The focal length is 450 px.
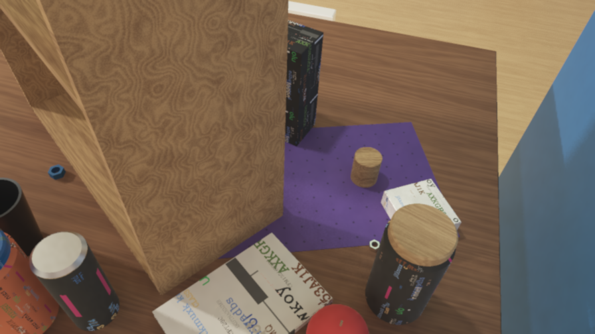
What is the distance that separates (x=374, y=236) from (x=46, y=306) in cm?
40.7

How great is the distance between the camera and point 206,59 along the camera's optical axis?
1.239ft

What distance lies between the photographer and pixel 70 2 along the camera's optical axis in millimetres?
279

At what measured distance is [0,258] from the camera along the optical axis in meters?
0.425

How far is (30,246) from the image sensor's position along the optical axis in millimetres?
575

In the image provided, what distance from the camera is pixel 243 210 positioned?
22.13 inches

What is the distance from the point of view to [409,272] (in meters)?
0.448

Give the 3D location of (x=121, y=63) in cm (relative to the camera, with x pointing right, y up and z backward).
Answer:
(-12.7, 7.5, -32.7)

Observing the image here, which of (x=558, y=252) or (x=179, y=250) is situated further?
(x=558, y=252)

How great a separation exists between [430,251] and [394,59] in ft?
1.833

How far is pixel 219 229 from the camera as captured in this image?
0.552 meters

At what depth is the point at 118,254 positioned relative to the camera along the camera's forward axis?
1.939 ft

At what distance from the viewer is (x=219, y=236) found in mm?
561

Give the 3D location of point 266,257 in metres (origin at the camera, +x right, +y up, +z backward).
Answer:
(-0.040, -0.116, -0.583)

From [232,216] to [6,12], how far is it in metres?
0.308

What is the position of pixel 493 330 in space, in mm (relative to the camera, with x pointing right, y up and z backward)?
(234, -196, -544)

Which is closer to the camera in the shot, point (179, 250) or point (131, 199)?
point (131, 199)

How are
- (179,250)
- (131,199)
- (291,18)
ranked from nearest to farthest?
(131,199), (179,250), (291,18)

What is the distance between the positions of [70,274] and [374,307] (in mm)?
330

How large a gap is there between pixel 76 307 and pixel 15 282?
6.2 cm

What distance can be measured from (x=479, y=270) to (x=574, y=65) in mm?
522

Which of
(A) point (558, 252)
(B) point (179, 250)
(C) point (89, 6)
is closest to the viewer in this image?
(C) point (89, 6)

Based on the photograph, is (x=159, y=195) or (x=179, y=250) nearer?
(x=159, y=195)
